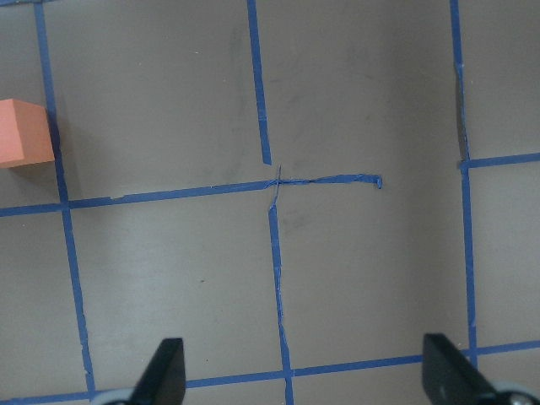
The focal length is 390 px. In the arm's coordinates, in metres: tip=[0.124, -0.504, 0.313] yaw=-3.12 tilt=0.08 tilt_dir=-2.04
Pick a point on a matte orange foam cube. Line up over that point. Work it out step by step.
Matte orange foam cube: pixel (25, 137)
Going straight down, the gripper lands at: (274, 243)
Offset right in the image ≈ -0.257 m
Offset up in the image ≈ 0.126 m
Image right, in the arm's axes = (cos(yaw), sin(yaw)) = (cos(-3.12), sin(-3.12)) = (-1.000, -0.022)
Image up, in the arm's axes = (-sin(yaw), cos(yaw)) = (0.022, -1.000)
Move = offset right * image right + offset up * image up = -0.257 * (-1.000, -0.022) + 0.126 * (0.022, -1.000) = (0.260, -0.120) m
Target = tip + move = (0.124, -0.504) + (0.260, -0.120) = (0.384, -0.624) m
Distance to move = sqrt(0.260^2 + (-0.120)^2) = 0.286 m
Lined up already (within 0.02 m)? 0.286 >= 0.02, so no
